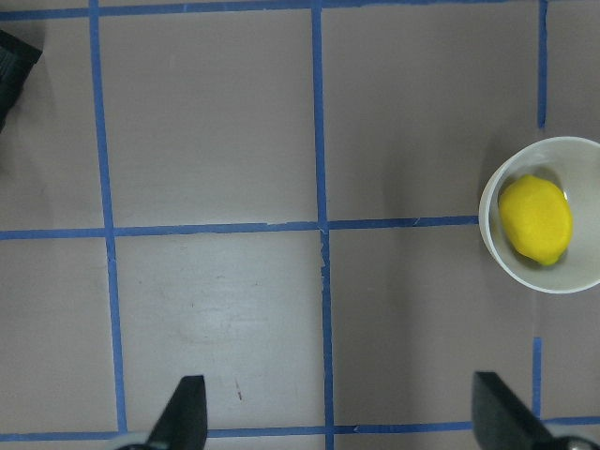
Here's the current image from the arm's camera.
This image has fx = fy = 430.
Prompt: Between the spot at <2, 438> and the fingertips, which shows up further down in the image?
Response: the spot at <2, 438>

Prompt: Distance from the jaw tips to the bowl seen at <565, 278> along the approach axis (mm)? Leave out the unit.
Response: 279

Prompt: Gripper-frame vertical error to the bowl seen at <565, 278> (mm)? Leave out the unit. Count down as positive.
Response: 27

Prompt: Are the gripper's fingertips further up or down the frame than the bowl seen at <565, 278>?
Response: down

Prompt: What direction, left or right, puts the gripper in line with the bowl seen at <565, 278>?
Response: right

